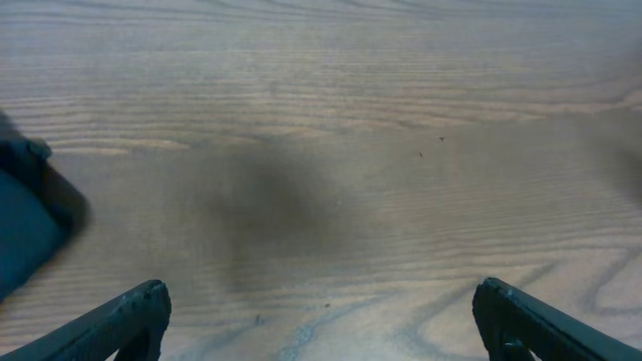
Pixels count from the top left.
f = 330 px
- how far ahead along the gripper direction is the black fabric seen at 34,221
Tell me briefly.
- 14.3 centimeters from the fingertips.
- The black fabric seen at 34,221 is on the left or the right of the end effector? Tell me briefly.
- Left!
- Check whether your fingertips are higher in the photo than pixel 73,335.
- Yes.
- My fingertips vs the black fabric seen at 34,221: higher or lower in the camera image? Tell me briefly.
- The fingertips are lower in the camera image.
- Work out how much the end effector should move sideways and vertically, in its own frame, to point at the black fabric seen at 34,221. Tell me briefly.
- You'd move 22.7 centimeters left and 6.8 centimeters down.
